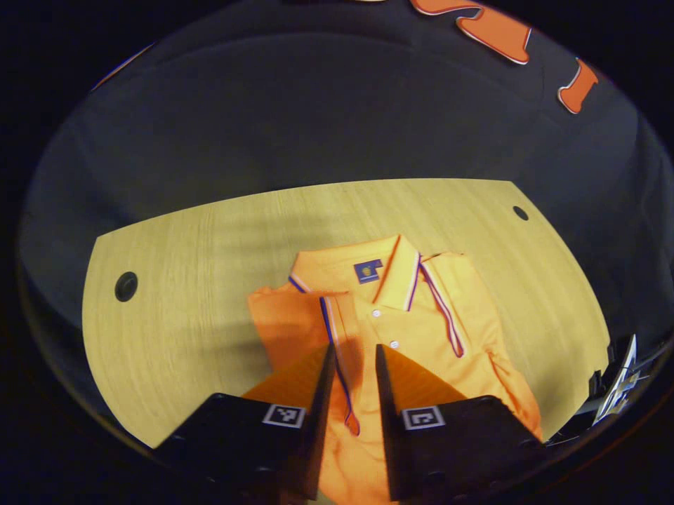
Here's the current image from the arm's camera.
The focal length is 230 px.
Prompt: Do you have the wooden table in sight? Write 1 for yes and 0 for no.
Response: 1

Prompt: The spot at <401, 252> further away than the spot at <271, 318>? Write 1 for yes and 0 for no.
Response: 1

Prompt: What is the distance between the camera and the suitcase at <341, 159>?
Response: I can't spot any suitcase.

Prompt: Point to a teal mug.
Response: I'd need a view that shows the teal mug, and this one doesn't.

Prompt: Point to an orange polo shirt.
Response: <411, 315>

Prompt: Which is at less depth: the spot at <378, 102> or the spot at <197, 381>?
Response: The spot at <197, 381>

